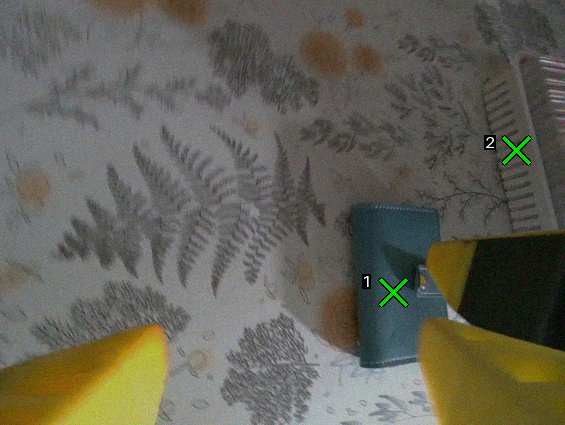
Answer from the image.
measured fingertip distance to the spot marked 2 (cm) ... 31
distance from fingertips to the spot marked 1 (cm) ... 15
